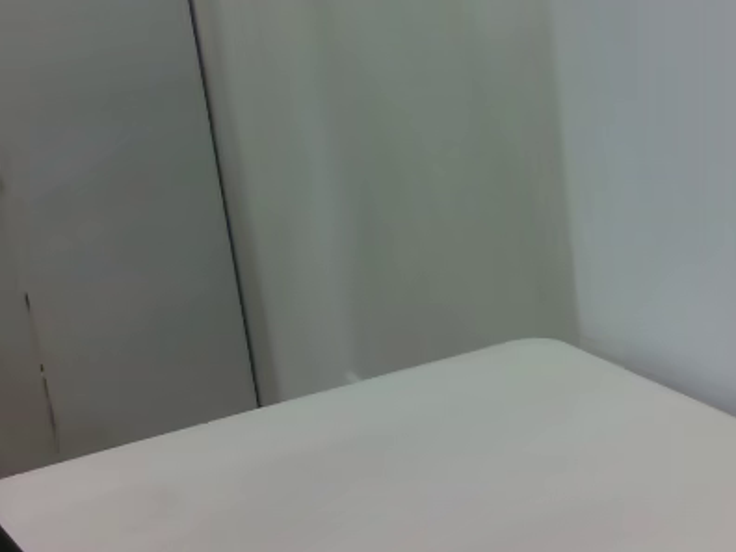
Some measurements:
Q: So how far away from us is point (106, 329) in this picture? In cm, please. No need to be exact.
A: 213cm
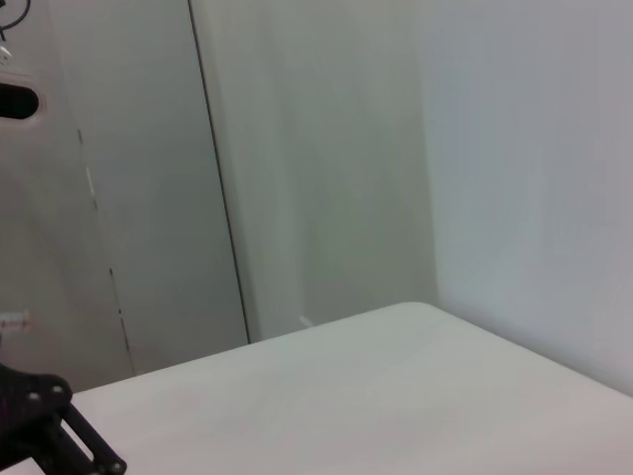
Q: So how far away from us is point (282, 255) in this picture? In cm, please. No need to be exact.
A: 172cm
